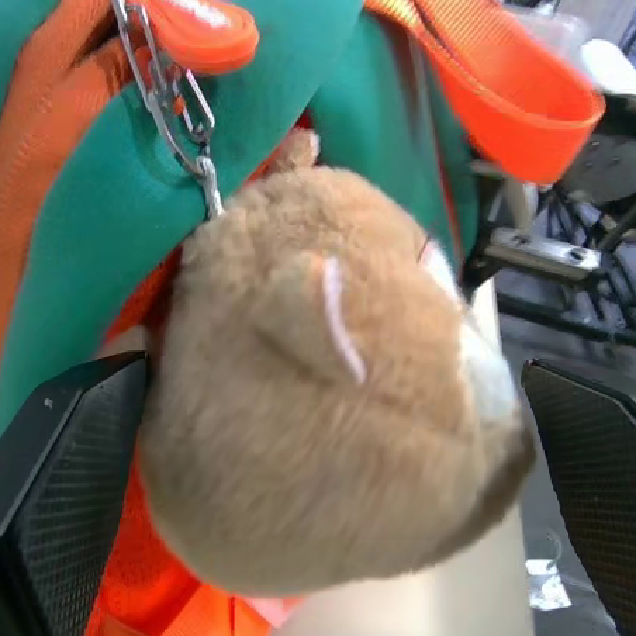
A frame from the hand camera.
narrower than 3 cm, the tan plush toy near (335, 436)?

no

